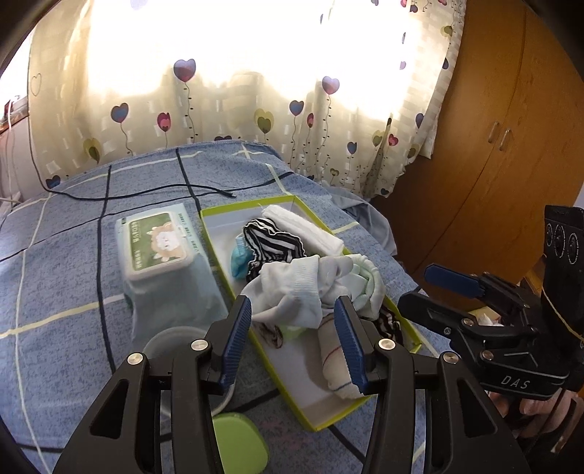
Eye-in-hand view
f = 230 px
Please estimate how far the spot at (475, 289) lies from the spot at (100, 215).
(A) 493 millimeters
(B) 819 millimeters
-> (A) 493 millimeters
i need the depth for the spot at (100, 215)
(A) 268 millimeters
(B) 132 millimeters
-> (A) 268 millimeters
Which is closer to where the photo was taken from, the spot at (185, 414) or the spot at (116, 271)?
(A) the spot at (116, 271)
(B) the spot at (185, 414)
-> (B) the spot at (185, 414)
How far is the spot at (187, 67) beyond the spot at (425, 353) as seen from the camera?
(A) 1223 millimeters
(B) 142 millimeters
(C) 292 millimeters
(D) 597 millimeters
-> (B) 142 millimeters
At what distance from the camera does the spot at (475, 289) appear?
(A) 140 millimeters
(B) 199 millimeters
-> (A) 140 millimeters
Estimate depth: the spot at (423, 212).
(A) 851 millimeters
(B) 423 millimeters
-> (A) 851 millimeters
